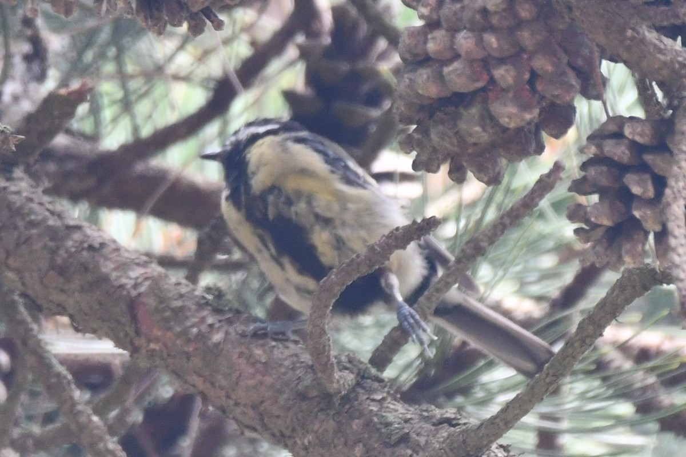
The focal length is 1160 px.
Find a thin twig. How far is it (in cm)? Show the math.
Location: (466, 262)
Opposite edges: (371, 363), (560, 164)
Size in pixels = sqrt((560 - 371)**2 + (363 - 164)**2) = 274 px
Physical size ~ 9.9 cm
Depth = focal length * physical size / size in pixels = 1160 * 9.9 / 274 = 41.9 cm
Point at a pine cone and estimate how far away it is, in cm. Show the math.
Location: (623, 191)
Opposite edges: (610, 268), (635, 117)
Size in pixels = sqrt((635 - 610)**2 + (268 - 117)**2) = 153 px
Physical size ~ 4.7 cm
Depth = focal length * physical size / size in pixels = 1160 * 4.7 / 153 = 35.6 cm
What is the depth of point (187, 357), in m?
0.456
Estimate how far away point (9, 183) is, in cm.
50.2
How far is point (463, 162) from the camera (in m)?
0.406
